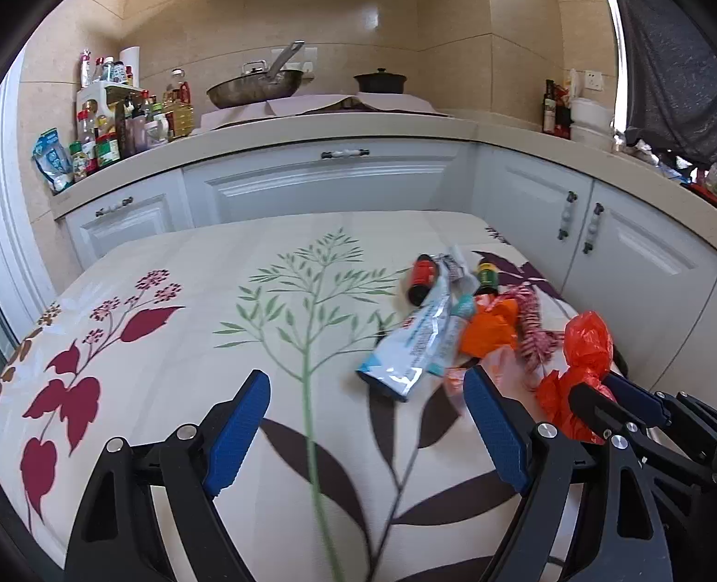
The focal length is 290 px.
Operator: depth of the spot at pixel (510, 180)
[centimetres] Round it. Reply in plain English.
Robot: In camera coordinates, the spot at pixel (510, 180) has a depth of 65 cm.
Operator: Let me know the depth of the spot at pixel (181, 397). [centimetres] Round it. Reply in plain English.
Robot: In camera coordinates, the spot at pixel (181, 397) has a depth of 17 cm.
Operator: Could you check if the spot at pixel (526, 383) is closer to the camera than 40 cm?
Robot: yes
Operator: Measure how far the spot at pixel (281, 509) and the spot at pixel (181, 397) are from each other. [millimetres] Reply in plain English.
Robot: The segment joining the spot at pixel (281, 509) and the spot at pixel (181, 397) has a length of 112 mm.
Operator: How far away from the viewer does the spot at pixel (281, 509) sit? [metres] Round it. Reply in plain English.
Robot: The estimated depth of the spot at pixel (281, 509) from the camera is 0.11 m.
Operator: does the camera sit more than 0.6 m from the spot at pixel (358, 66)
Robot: yes
